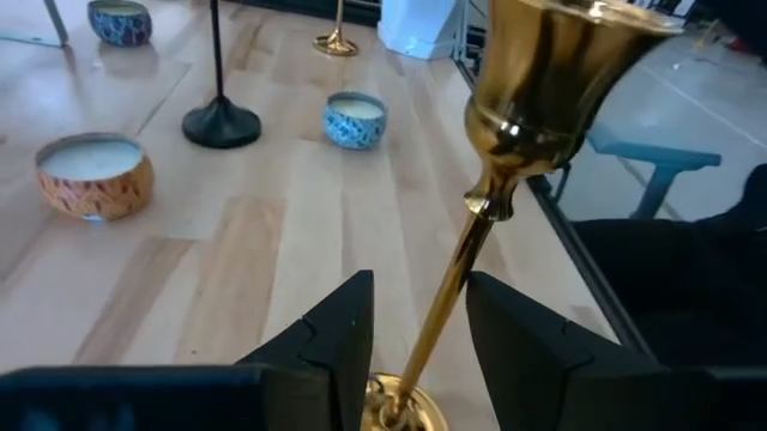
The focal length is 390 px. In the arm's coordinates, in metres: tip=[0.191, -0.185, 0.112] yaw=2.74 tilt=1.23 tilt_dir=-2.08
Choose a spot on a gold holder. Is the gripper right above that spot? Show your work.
Gold holder: pixel (566, 43)
Going straight down, the gripper lands at: (422, 286)
Gap right in the image ≈ -0.004 m
Gap up in the image ≈ -0.009 m, after correcting for the viewing angle (in raw pixels, the point is above the landing spot)
Image right, in the arm's axes = (cos(yaw), sin(yaw)) = (cos(2.74), sin(2.74)) = (-0.920, 0.391)
Image up, in the arm's axes = (-sin(yaw), cos(yaw)) = (-0.391, -0.920)
Move = gap right · image right + gap up · image up = -0.004 · (-0.920, 0.391) + (-0.009) · (-0.391, -0.920) = (0.007, 0.007) m
Goal = tip + move = (0.191, -0.185) + (0.007, 0.007) = (0.198, -0.178) m
Length of the move = √(0.007² + 0.007²) = 0.010 m
Lined up (within 0.02 m)? 0.010 < 0.02, so yes
